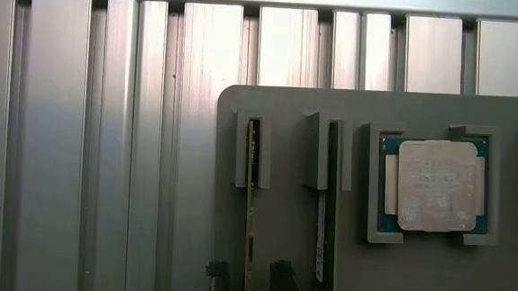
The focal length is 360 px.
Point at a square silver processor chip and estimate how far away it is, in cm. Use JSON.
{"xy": [440, 173], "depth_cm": 16.7}
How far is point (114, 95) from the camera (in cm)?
18.5
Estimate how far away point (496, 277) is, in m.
0.18
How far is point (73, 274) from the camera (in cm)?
18.0
